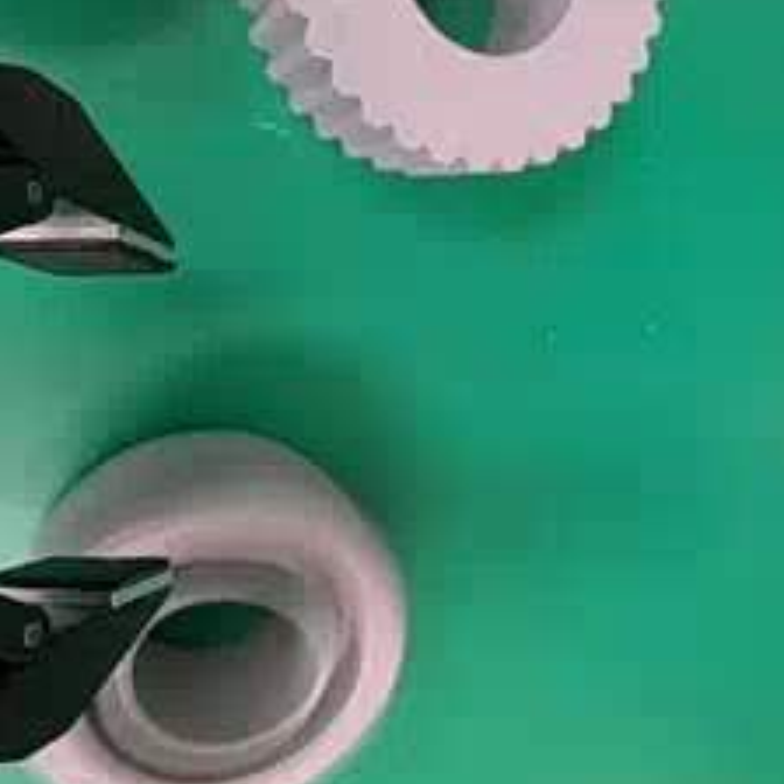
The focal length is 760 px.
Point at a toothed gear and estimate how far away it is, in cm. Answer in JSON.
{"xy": [439, 110], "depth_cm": 18.5}
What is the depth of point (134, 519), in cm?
19.6
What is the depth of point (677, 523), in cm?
31.7
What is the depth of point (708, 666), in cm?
34.7
